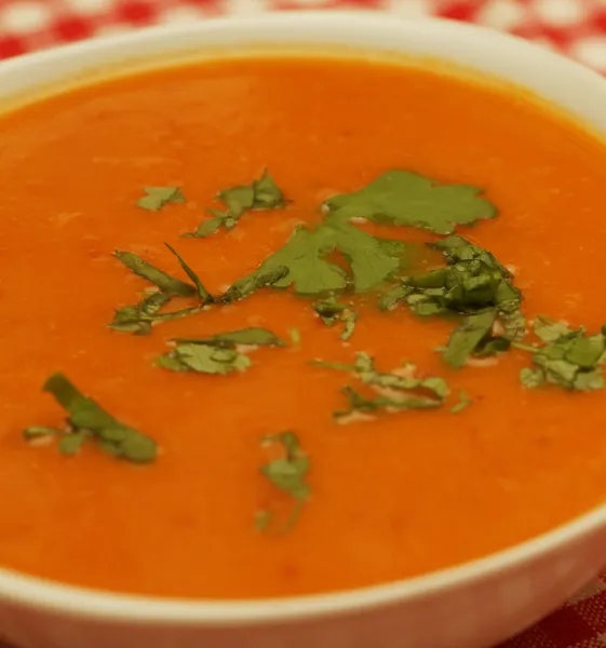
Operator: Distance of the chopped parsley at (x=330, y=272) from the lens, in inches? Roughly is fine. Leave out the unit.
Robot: 13
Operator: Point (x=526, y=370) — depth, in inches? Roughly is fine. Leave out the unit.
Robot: 13
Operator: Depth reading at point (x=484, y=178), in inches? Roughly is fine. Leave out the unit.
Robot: 15
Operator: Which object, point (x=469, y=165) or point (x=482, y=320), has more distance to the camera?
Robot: point (x=469, y=165)
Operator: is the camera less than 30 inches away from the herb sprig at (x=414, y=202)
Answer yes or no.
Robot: yes
